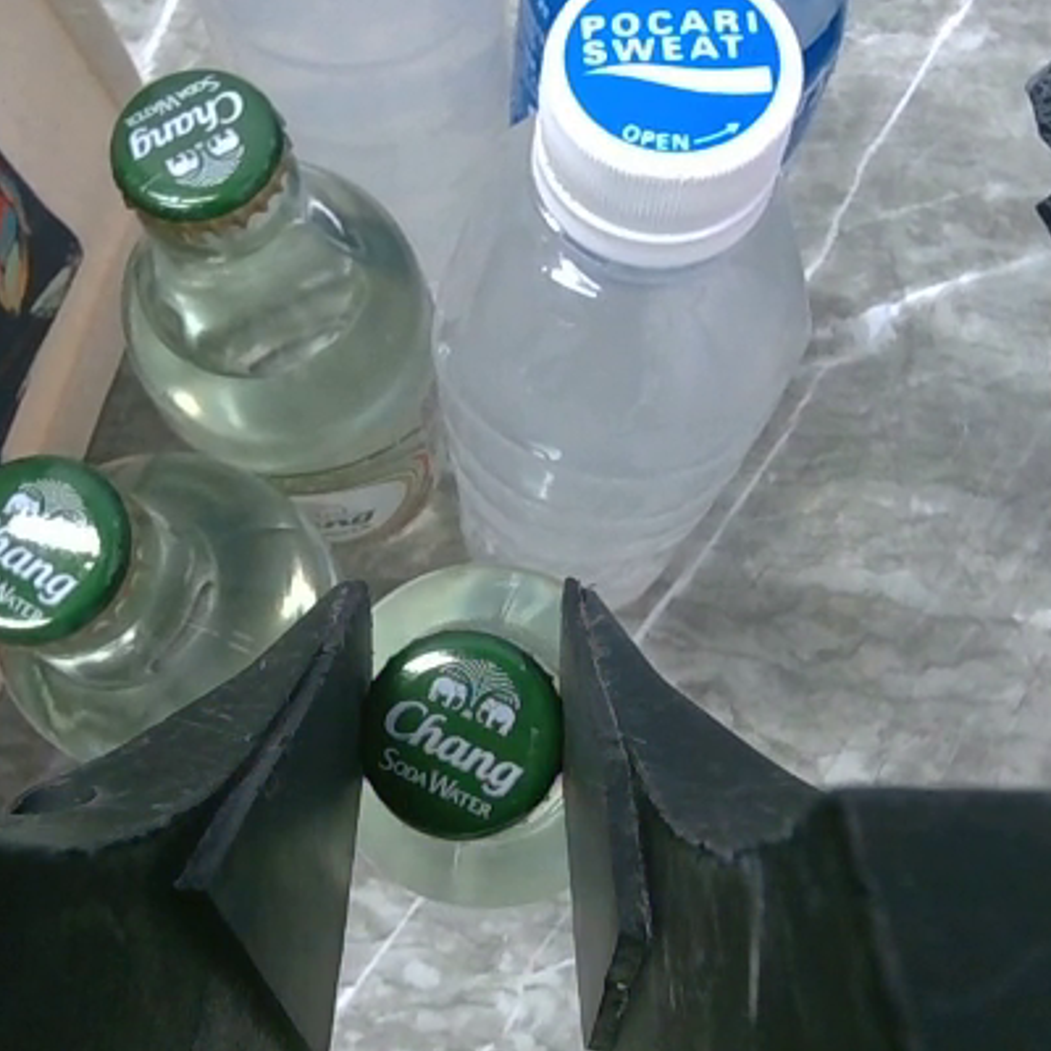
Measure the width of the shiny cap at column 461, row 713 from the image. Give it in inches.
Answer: 0.7 inches or so.
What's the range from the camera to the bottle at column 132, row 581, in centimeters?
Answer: Roughly 14.7 centimeters from the viewpoint.
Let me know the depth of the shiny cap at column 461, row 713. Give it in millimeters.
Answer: About 114 millimeters.
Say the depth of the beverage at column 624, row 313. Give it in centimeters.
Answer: 14.3 centimeters.
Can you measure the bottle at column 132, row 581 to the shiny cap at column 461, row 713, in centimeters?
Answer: 5.9 centimeters or so.
